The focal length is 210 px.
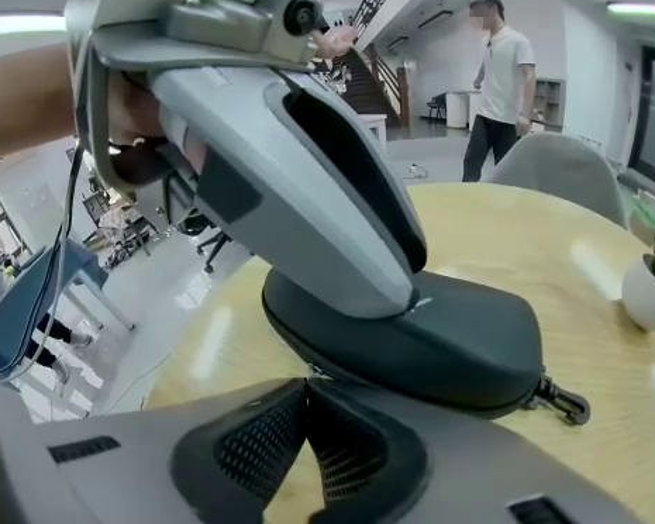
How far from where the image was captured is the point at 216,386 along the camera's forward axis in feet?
0.392

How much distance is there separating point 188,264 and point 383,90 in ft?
20.058

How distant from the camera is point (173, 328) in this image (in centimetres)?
115.4

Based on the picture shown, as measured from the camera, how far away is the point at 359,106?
4930mm

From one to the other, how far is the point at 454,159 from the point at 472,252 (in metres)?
3.679

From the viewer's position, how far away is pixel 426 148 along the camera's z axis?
3.177 meters

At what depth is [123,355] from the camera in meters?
0.993

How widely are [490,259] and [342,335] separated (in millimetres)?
161

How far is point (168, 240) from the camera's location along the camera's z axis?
2290 millimetres

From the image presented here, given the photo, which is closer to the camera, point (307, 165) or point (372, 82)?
point (307, 165)

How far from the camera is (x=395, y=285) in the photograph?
85 millimetres

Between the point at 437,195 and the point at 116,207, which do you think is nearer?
the point at 437,195

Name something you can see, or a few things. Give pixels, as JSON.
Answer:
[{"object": "case", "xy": [469, 330]}]

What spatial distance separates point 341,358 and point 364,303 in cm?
2.6

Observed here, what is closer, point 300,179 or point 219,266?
point 300,179

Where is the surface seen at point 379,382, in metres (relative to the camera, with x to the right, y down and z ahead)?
(0.022, 0.049, 0.079)

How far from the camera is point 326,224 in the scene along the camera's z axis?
7.4 cm

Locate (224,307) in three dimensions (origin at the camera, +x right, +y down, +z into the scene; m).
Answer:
(-0.095, 0.042, 0.181)
